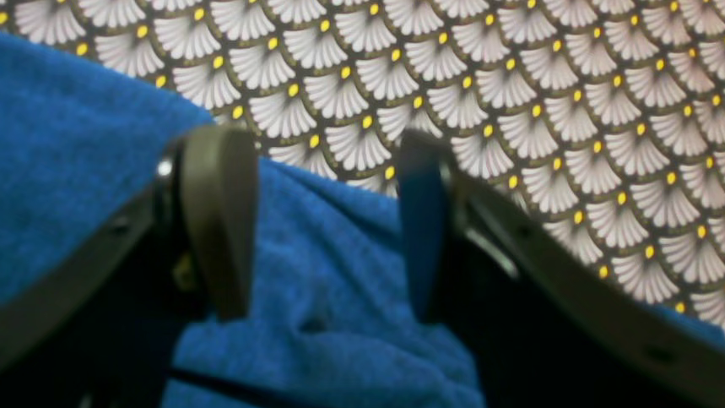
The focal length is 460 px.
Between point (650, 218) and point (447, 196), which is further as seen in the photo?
point (650, 218)

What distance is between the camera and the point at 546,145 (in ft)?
0.781

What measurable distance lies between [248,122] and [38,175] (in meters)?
0.088

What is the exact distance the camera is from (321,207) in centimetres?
19.9

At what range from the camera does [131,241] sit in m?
0.076

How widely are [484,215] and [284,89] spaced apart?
15.7 cm

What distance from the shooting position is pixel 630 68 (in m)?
0.257

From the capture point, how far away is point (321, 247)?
0.197 meters

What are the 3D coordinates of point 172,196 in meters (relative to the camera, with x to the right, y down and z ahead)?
(-0.035, -0.001, 0.083)

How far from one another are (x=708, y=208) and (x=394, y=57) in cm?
17.6

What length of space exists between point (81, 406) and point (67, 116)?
0.514 ft

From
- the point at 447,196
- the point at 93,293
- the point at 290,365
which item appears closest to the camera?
the point at 93,293

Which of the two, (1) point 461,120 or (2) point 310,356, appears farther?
(1) point 461,120

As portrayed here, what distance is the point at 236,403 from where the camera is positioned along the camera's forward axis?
164 mm

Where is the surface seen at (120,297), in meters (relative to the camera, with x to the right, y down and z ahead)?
(-0.039, 0.015, 0.071)

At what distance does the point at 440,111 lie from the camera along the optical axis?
23.2cm

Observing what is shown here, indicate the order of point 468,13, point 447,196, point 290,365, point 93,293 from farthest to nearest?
point 468,13 → point 290,365 → point 447,196 → point 93,293

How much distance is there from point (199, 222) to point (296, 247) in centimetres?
11.1

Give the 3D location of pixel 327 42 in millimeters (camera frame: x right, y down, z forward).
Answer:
(-18, -80, 228)

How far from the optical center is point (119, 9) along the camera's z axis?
0.207m

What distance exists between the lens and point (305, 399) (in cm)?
16.9

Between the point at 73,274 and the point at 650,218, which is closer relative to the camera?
the point at 73,274

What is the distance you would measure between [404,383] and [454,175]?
110mm
